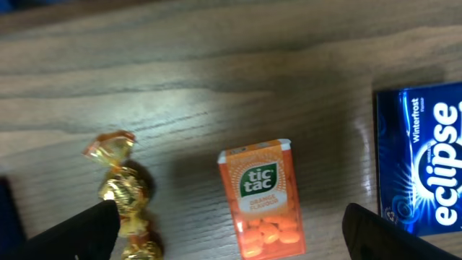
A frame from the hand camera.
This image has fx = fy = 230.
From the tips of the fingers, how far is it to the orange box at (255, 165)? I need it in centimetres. 3.3cm.
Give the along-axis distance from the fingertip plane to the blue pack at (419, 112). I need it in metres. 0.039m.
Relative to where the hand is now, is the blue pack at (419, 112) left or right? Right.
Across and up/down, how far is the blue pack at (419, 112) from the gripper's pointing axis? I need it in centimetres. Right: 9.0cm / up: 3.3cm.
